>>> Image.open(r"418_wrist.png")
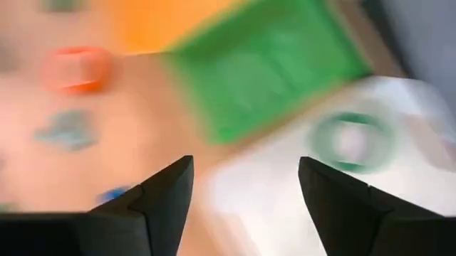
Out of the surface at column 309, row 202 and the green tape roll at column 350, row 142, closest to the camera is the surface at column 309, row 202.
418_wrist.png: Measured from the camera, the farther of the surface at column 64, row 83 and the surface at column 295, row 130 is the surface at column 64, row 83.
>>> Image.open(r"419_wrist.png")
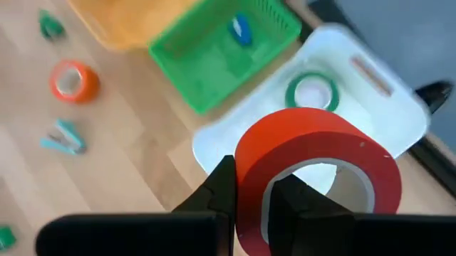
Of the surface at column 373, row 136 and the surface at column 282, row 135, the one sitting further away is the surface at column 373, row 136.
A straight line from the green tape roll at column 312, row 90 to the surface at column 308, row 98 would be 9 millimeters long.
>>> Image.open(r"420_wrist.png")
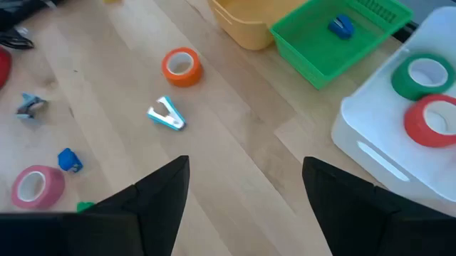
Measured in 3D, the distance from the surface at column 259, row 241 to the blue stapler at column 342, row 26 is 328 millimeters.
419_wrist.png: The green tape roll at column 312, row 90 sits 272 millimeters from the camera.
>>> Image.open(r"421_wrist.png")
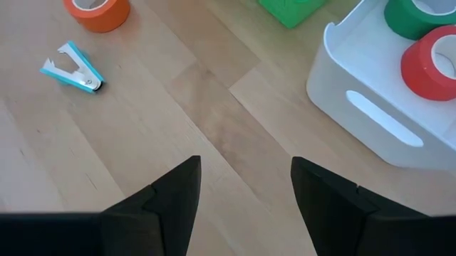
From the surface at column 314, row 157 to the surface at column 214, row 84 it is 121 millimeters.
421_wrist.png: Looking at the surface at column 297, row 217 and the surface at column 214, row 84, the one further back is the surface at column 214, row 84.
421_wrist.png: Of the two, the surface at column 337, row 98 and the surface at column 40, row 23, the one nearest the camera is the surface at column 337, row 98.
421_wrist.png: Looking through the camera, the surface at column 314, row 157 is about 212 millimeters away.
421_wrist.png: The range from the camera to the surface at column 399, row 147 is 175 millimeters.
